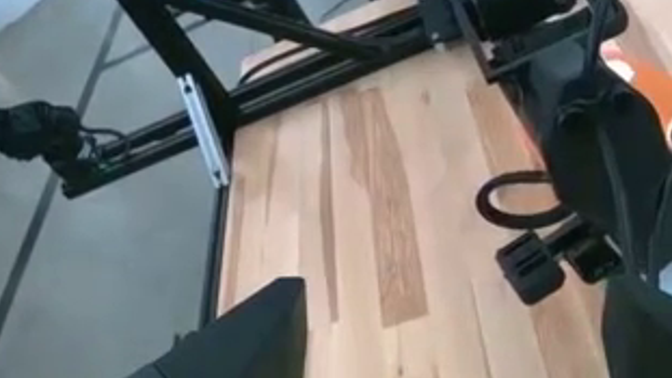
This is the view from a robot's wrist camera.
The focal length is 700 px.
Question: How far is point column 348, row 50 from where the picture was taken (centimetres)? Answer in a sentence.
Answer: Point column 348, row 50 has a depth from the camera of 93.2 centimetres.

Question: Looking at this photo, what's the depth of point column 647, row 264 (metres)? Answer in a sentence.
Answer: Along the camera's viewing axis, point column 647, row 264 is 0.365 metres out.

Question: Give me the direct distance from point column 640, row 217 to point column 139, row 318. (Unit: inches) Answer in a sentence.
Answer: The estimated distance from point column 139, row 318 to point column 640, row 217 is 80.9 inches.

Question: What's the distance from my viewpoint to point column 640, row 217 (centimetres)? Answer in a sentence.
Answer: Point column 640, row 217 appears at a camera distance of 35.4 centimetres.

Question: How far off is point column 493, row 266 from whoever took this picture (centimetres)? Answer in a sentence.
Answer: The camera sees point column 493, row 266 at a depth of 63.5 centimetres.

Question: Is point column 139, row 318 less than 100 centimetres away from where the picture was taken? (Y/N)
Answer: N

